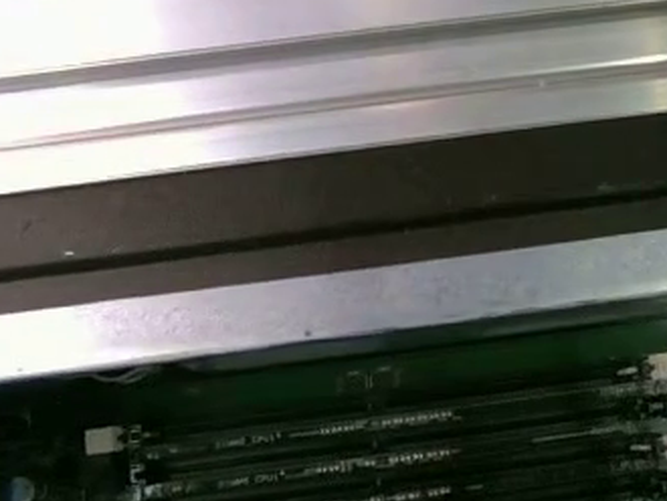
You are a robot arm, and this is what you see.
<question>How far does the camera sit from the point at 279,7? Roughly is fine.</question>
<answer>27 cm</answer>
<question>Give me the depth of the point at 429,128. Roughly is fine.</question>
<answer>26 cm</answer>
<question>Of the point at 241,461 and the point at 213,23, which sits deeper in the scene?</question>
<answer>the point at 213,23</answer>
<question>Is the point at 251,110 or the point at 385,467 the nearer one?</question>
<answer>the point at 385,467</answer>
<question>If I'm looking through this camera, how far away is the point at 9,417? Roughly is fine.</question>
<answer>23 cm</answer>
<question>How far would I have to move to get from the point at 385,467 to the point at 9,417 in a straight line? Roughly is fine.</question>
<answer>11 cm</answer>
